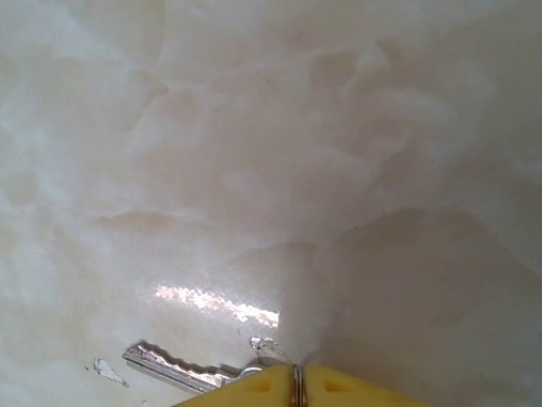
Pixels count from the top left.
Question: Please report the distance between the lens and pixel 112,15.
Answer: 0.099 meters

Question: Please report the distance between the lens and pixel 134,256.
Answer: 0.109 meters

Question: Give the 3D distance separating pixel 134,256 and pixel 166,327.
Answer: 0.020 meters

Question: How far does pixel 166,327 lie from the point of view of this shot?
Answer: 0.110 meters

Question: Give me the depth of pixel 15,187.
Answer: 0.118 meters

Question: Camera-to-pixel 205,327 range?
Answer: 0.107 meters

